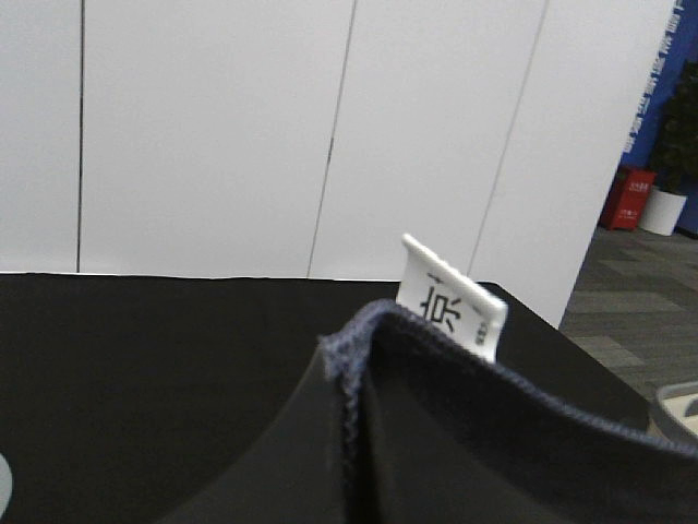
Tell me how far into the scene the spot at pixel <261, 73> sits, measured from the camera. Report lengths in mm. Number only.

875

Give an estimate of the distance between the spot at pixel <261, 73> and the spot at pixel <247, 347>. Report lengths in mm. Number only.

435

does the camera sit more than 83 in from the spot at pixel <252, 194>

no

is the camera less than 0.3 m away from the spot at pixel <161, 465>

no

